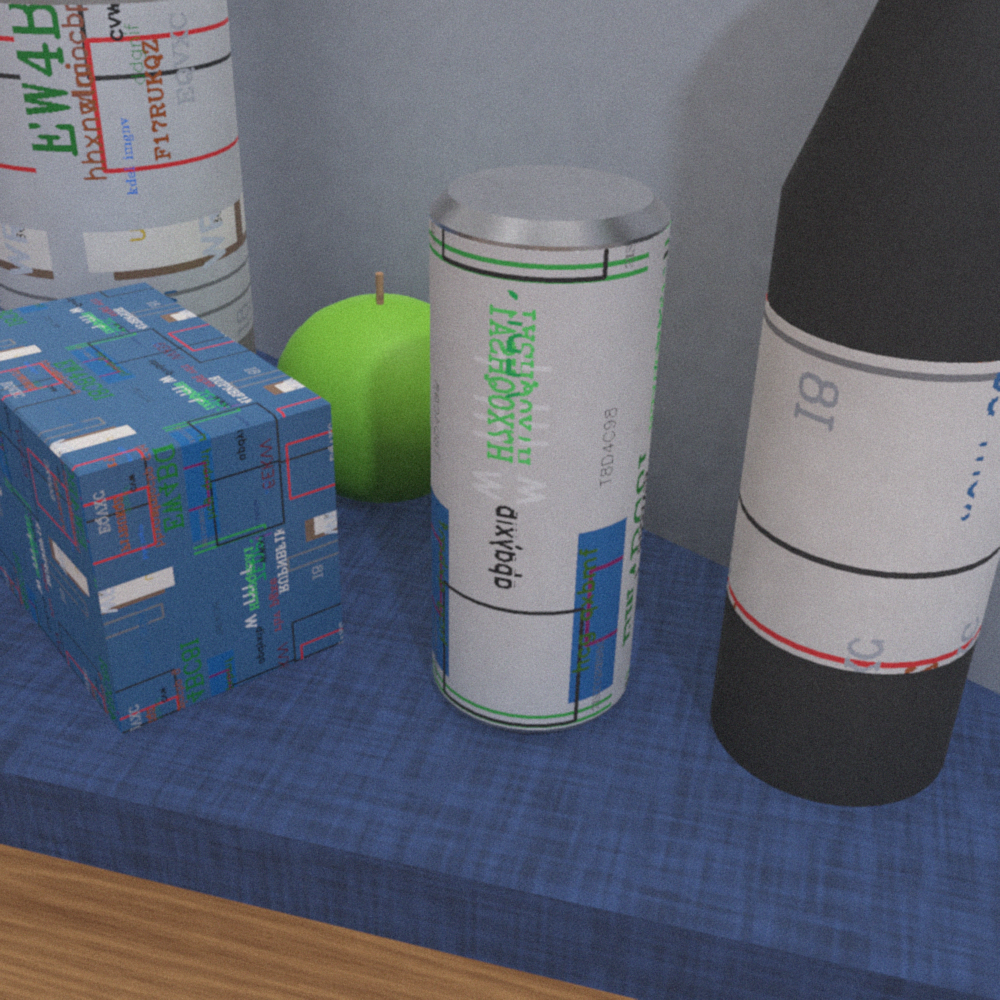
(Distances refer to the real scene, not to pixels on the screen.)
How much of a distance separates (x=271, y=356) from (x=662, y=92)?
9.43 inches

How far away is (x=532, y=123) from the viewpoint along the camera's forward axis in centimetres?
37.4

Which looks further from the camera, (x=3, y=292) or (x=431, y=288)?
(x=3, y=292)

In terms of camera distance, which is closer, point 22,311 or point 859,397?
point 859,397

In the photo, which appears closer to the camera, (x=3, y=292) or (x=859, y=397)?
(x=859, y=397)

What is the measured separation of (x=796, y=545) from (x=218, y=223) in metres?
0.24

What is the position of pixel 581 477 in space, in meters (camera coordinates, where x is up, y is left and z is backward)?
(0.005, -0.018, -0.270)

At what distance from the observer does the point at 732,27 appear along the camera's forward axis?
316 mm

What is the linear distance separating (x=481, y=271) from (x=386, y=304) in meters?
0.14

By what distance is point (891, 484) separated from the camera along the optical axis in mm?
247

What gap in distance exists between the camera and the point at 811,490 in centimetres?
25.7

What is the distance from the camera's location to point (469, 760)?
30.1 cm

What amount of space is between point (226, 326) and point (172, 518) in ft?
0.49

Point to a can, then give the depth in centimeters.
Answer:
[540,436], 26.4 centimeters

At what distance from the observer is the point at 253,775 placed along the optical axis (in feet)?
0.97

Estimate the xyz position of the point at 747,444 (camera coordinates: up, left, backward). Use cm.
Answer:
(1.3, -5.7, -27.8)

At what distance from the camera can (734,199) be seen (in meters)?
0.33

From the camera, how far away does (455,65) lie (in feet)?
1.27
